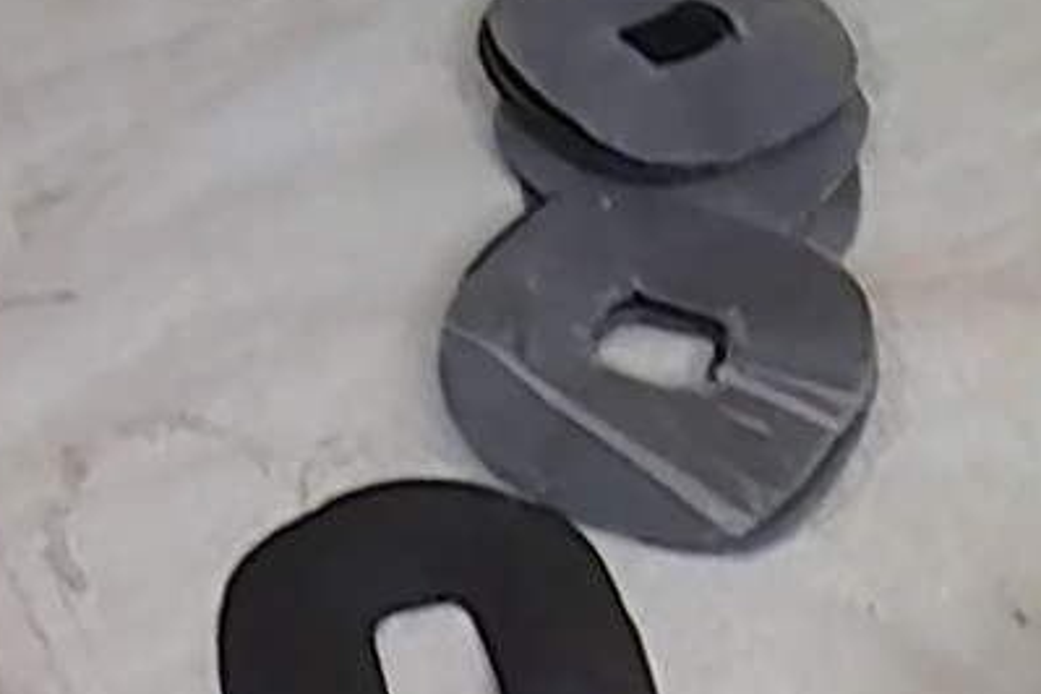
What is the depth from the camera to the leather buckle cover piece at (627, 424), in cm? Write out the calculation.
Edges: (437, 369), (877, 369)
Physical size parallel to the image plane ≈ 9.2 cm
Size in pixels = 877 − 437 = 440 px
Focal length ≈ 1730 px
Depth = focal length × physical size / size in pixels = 1730 × 9.2 / 440 = 36.2 cm
